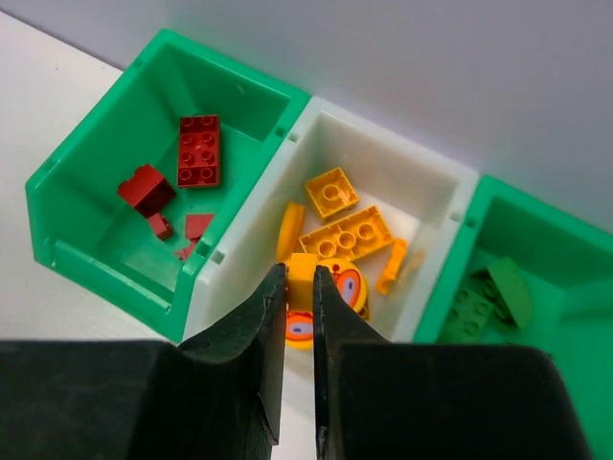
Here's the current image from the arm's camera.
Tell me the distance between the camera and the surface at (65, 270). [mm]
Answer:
251
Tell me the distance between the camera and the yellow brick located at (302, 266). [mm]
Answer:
139
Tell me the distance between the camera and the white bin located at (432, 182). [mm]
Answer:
252
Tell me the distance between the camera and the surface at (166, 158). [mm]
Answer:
313
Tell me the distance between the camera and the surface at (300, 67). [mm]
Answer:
237
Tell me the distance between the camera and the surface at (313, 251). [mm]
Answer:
274
